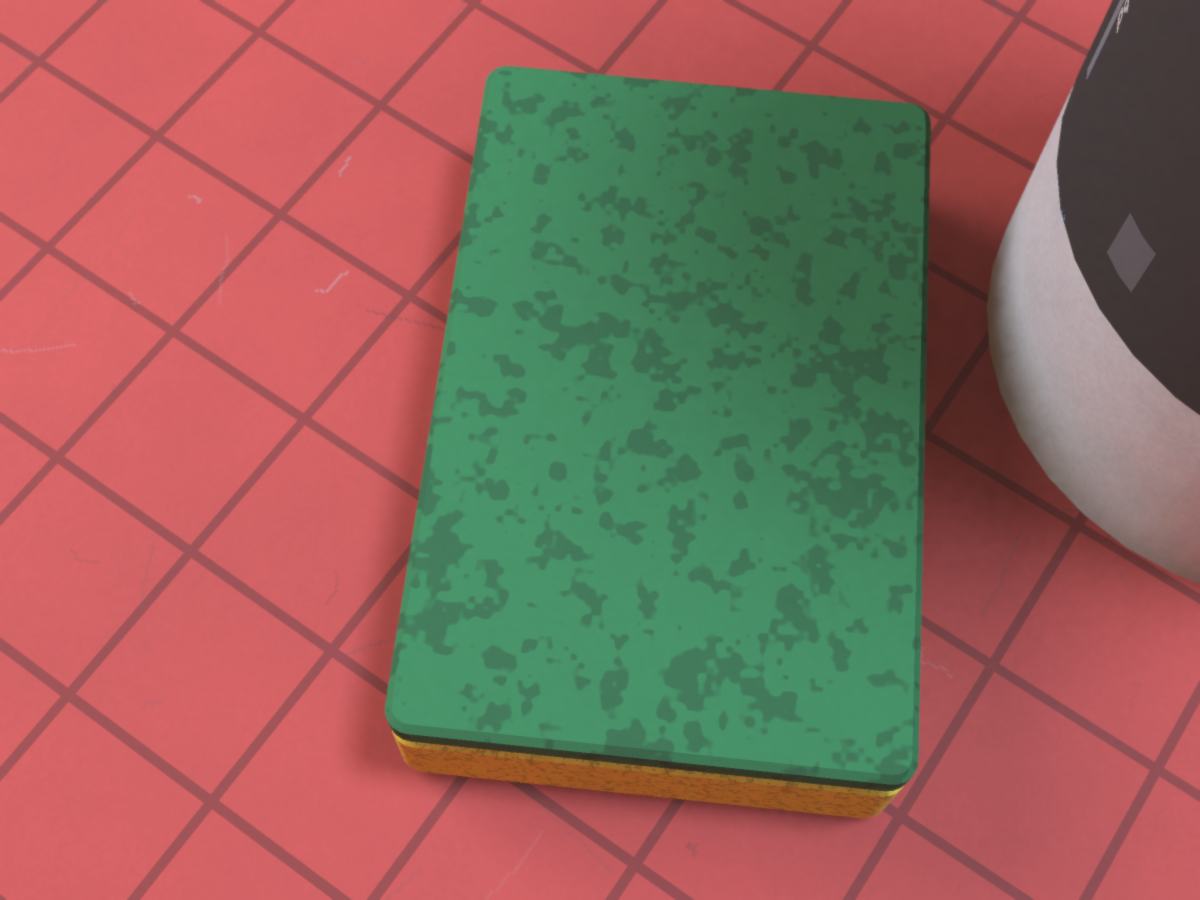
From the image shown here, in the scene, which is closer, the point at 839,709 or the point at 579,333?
the point at 839,709

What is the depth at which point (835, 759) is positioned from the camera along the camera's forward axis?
0.649ft

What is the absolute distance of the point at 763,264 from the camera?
0.745 ft

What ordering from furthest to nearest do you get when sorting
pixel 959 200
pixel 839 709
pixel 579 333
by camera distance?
pixel 959 200 → pixel 579 333 → pixel 839 709

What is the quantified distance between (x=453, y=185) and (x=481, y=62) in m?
0.025

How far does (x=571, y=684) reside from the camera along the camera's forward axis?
0.660 feet

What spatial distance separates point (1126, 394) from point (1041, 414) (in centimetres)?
2.4

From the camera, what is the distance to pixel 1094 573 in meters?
0.234

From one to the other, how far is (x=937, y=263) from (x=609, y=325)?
64 millimetres

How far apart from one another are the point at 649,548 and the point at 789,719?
2.9 centimetres

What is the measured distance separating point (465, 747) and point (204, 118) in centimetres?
12.2

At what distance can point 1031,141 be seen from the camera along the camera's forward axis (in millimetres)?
266

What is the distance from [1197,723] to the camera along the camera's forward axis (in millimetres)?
225

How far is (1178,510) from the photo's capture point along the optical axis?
0.220 meters

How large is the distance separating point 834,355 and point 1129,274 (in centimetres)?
4.2

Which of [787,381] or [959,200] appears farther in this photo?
[959,200]

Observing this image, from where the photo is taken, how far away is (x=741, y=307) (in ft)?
0.735

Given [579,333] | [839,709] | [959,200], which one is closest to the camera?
[839,709]

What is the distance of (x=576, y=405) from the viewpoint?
0.217 m

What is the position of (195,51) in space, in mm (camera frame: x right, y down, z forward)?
(-69, -68, 271)

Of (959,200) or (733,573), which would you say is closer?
(733,573)

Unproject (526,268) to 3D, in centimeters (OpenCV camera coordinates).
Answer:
(-1.0, -2.6, 22.6)

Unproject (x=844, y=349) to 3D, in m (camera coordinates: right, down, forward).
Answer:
(0.034, -0.014, 0.222)
